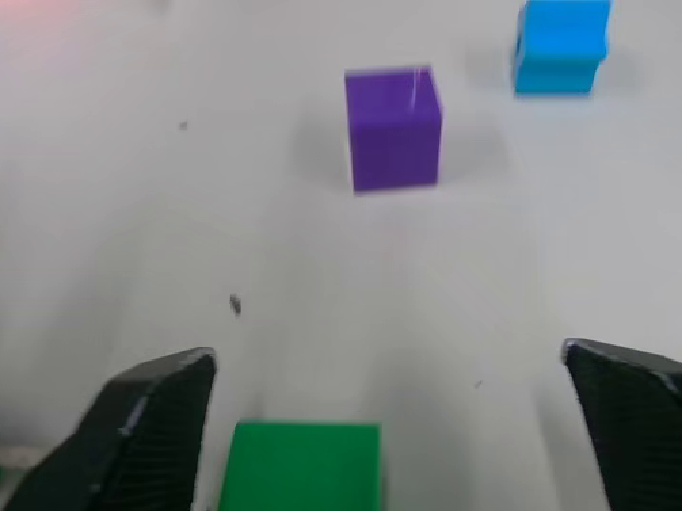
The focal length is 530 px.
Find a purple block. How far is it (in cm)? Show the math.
Position in the image: (395, 111)
Endpoints: (391, 70), (400, 186)
Size in pixels = √((400 - 391)² + (186 - 70)²) = 116 px
Physical size ≈ 3.8 cm
Distance = focal length · physical size / size in pixels = 530 · 3.8 / 116 = 17.4 cm
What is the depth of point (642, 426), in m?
0.077
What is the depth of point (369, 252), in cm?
16.8
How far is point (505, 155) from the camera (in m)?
0.190
